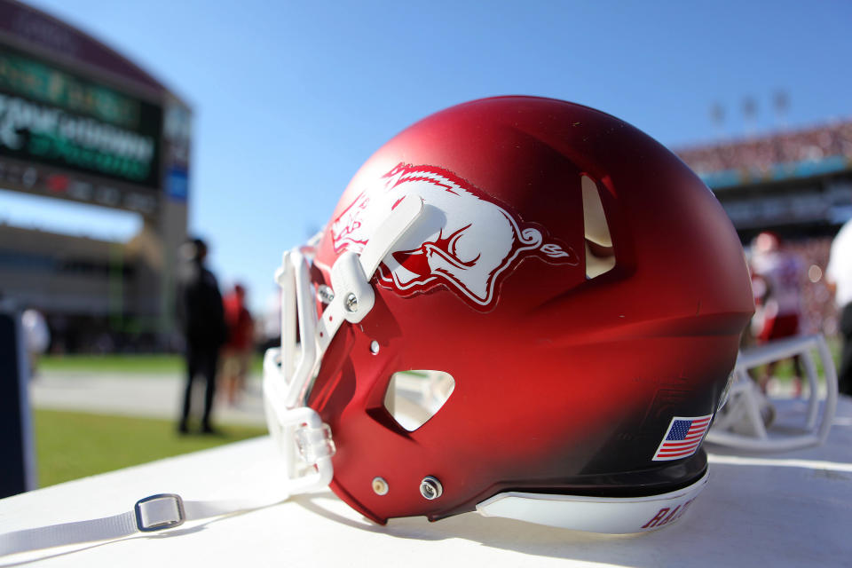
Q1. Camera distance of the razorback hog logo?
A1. Its depth is about 0.436 metres.

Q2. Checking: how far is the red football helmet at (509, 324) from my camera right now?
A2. It's roughly 0.422 metres from the lens.

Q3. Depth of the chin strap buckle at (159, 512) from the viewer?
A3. That's 0.441 metres.

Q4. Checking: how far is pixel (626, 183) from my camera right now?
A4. Its depth is about 0.438 metres.

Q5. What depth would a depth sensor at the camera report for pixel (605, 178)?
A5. Its depth is about 0.439 metres.

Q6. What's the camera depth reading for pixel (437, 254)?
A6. That's 0.436 metres.

